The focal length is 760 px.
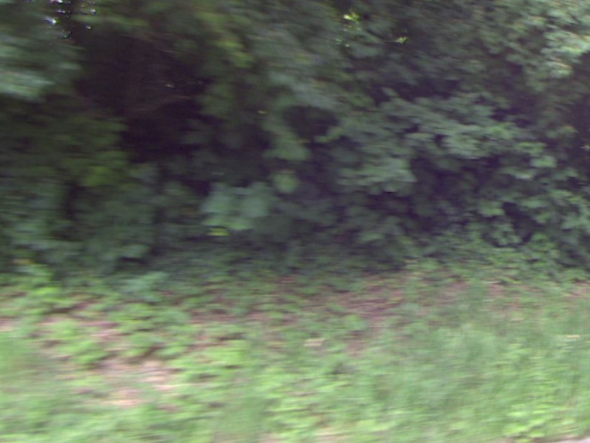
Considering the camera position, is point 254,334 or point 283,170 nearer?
point 254,334

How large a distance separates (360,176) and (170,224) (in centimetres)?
162

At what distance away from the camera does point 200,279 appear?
6286 mm

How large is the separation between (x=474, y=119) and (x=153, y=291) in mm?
3240

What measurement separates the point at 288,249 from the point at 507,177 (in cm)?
270

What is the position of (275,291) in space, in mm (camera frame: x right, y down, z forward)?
(-137, 544, 6314)

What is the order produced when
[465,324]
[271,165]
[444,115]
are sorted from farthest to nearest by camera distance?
[271,165] → [444,115] → [465,324]

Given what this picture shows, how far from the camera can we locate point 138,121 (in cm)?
780

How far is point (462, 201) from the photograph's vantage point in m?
7.58

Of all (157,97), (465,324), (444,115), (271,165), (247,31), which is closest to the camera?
(247,31)

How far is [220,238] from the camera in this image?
6.84 m

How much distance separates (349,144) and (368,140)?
466 mm

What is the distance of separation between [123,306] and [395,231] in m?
2.45

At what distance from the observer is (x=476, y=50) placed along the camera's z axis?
711 centimetres

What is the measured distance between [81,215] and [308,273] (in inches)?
70.9

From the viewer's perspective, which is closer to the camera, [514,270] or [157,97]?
[514,270]

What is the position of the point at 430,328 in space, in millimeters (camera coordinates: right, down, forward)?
(1043, 801, 5818)

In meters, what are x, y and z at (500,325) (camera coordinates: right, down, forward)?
(1.68, 0.83, 6.07)

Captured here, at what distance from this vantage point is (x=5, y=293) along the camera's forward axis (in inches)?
226

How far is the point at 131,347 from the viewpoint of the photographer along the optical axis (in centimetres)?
544

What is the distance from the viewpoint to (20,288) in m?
5.85

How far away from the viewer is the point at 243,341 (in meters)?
5.60
